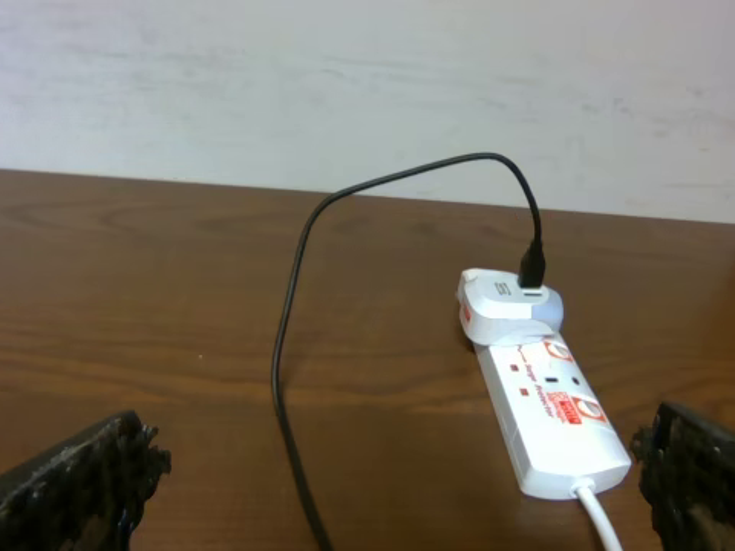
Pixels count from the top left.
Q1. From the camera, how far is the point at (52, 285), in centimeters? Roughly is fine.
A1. 41

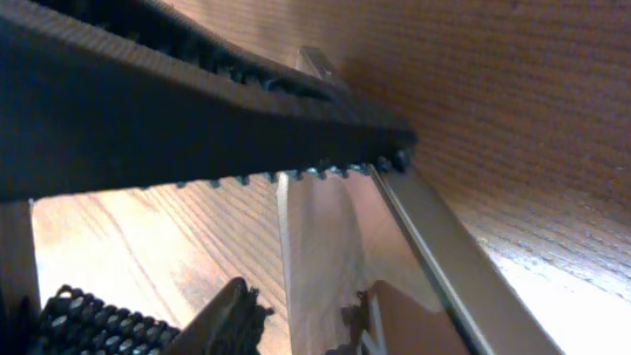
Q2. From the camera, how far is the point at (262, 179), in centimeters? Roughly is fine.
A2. 21

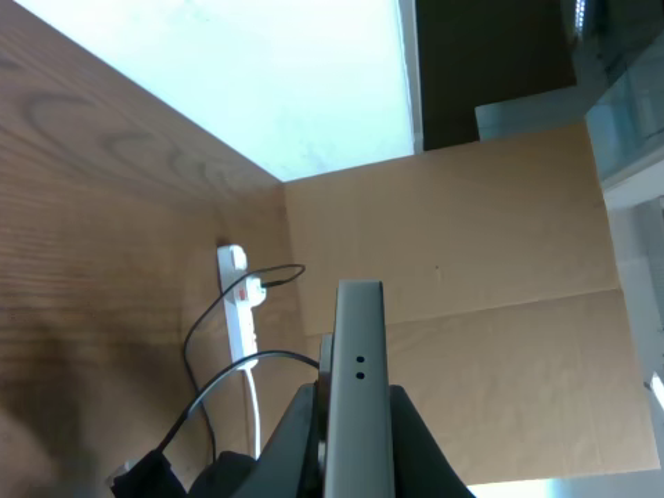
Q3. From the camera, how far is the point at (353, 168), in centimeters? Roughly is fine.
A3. 120

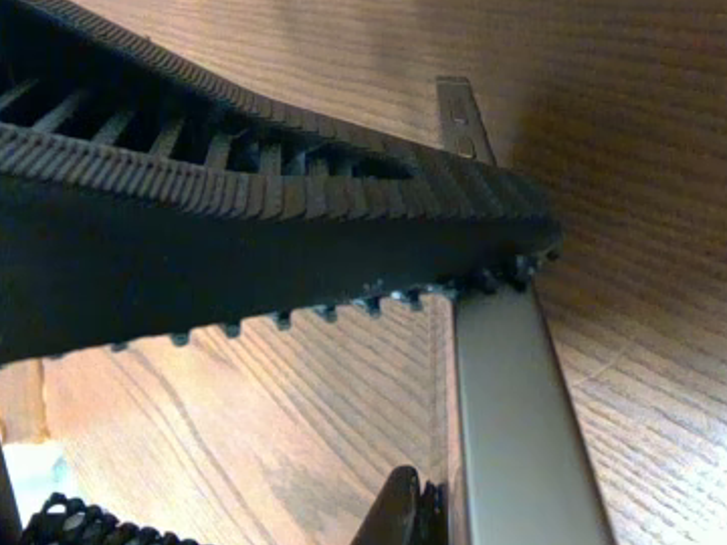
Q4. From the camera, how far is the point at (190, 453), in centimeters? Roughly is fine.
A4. 39

